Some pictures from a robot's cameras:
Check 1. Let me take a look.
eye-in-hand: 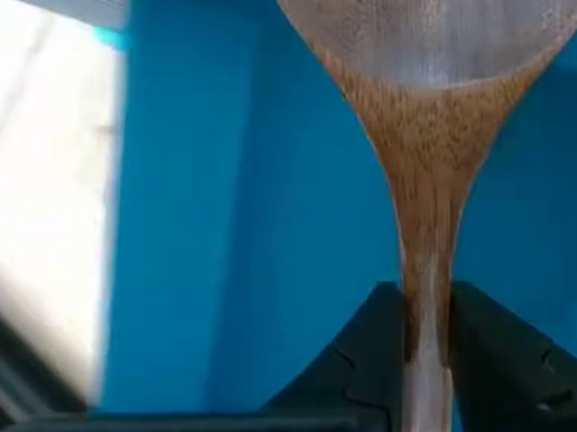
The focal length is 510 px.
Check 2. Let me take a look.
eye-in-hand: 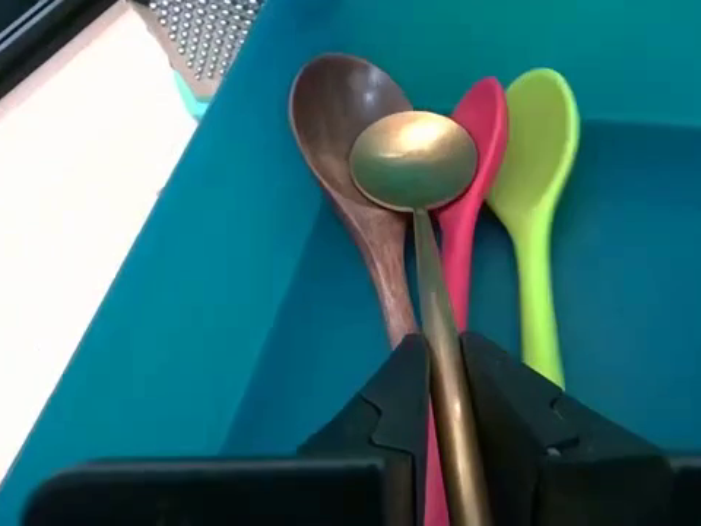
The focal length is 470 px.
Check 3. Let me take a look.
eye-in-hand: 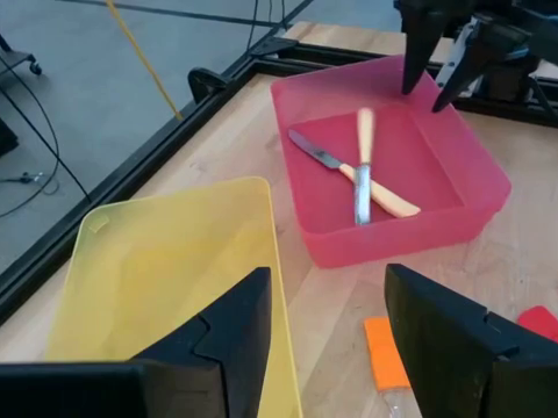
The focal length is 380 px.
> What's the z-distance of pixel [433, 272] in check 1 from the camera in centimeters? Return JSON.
{"estimate_cm": 8.2}
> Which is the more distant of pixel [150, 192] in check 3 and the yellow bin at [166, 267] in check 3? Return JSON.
{"estimate": "pixel [150, 192] in check 3"}
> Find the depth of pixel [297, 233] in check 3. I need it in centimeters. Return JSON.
{"estimate_cm": 40.2}
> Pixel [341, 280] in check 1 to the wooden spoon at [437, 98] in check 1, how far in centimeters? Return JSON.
{"estimate_cm": 17.5}
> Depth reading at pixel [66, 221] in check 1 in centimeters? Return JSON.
{"estimate_cm": 31.7}
